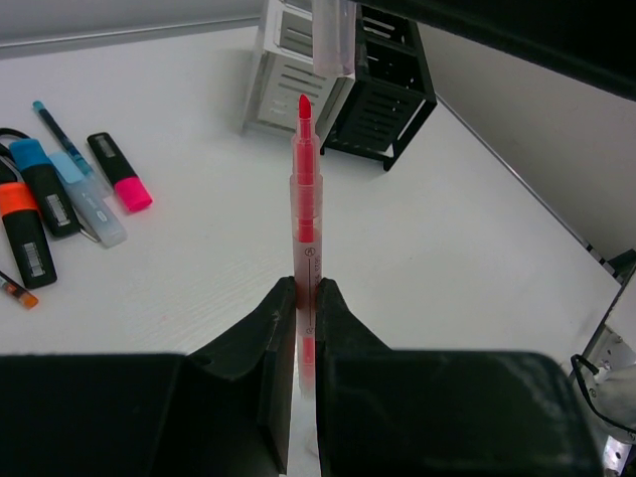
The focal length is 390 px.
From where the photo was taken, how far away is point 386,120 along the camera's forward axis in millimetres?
501

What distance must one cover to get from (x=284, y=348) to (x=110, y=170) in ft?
1.260

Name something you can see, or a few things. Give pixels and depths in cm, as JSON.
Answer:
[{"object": "uncapped red pen", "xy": [305, 188], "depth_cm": 11.6}]

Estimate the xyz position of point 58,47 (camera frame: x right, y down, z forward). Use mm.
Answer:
(-328, -241, 498)

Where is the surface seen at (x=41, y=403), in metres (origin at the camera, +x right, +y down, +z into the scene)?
(-0.023, 0.013, 0.032)

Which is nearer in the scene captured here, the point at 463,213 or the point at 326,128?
the point at 326,128

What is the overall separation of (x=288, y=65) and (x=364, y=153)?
0.176 metres

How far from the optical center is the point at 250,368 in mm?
63

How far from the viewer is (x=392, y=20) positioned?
1.850 feet

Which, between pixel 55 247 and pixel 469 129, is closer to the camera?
pixel 55 247

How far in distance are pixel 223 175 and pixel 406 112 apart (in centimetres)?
23.7

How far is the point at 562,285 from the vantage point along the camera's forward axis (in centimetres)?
57.1

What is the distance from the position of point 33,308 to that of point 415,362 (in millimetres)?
389

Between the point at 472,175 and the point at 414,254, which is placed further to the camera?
the point at 472,175

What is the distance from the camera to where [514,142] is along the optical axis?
739mm

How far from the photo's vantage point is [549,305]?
0.541 metres

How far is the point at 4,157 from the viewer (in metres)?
0.384

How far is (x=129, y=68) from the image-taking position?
1.663ft
